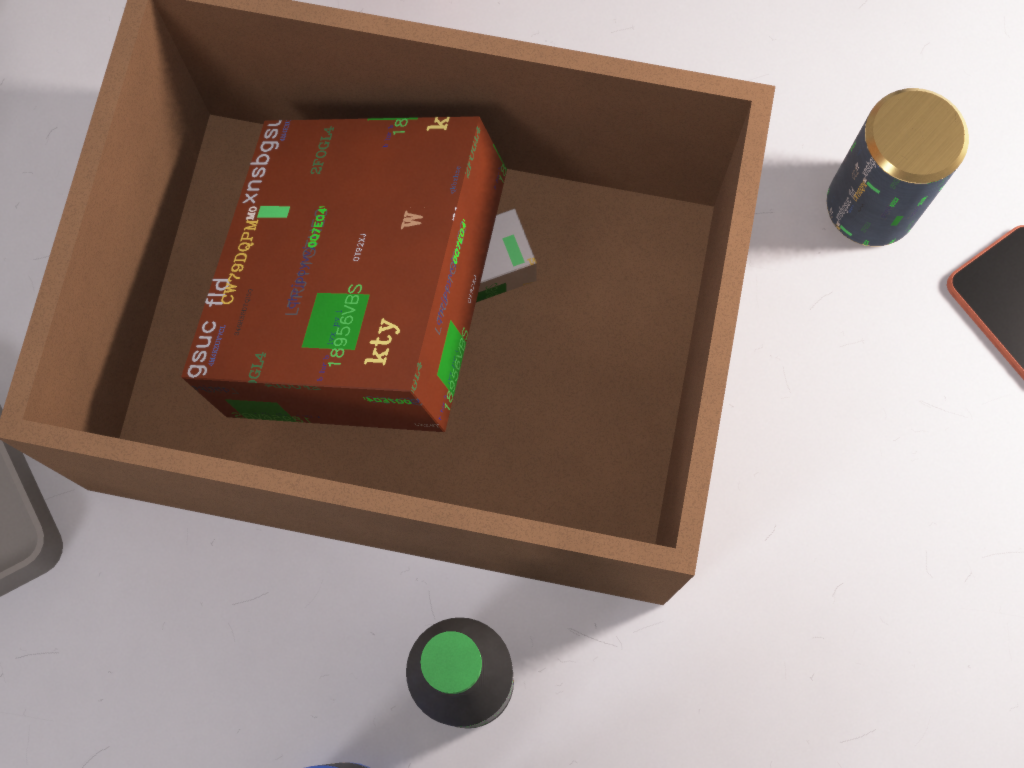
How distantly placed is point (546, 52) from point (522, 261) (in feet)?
0.512

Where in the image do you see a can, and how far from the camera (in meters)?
[897, 166], 0.857 meters

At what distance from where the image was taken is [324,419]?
0.864 meters

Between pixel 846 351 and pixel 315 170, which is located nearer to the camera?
pixel 315 170

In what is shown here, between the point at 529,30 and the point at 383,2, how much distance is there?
113mm

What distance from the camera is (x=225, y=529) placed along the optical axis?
3.031 ft

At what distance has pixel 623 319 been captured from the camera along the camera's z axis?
0.957m

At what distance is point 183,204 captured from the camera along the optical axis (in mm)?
978

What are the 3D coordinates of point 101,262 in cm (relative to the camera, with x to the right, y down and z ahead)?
(-25.5, -7.5, 84.3)

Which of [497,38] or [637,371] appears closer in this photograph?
[497,38]

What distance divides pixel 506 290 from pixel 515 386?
70 mm

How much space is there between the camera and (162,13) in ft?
2.820

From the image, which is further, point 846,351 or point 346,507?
point 846,351

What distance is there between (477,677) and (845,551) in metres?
0.343

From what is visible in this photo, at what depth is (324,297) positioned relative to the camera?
841mm

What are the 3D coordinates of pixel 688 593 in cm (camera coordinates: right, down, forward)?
(11.8, 14.0, 91.1)

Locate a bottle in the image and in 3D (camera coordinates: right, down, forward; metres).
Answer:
(460, 673), at (-0.025, 0.143, 0.672)

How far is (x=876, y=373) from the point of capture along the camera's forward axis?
3.112ft

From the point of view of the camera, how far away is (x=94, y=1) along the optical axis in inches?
40.43
